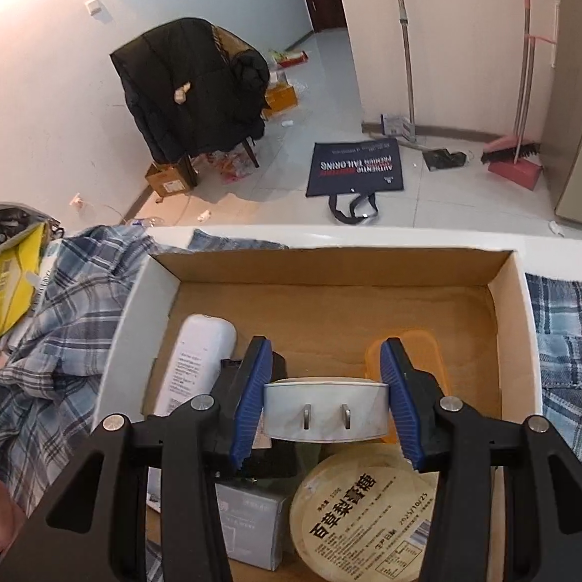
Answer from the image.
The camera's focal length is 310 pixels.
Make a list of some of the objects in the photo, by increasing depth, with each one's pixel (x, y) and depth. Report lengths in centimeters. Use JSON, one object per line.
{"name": "orange plastic object", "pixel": [422, 347], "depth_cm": 14.6}
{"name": "white plastic bottle", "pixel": [202, 342], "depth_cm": 17.9}
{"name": "cardboard box", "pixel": [321, 309], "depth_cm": 19.0}
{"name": "black jacket", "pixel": [192, 87], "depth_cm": 98.8}
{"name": "dark blue tote bag", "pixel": [366, 168], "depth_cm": 136.3}
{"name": "cardboard box", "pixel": [166, 180], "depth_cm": 151.8}
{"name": "orange plastic object", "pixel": [280, 97], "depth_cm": 181.4}
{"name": "red box", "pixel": [288, 60], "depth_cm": 243.2}

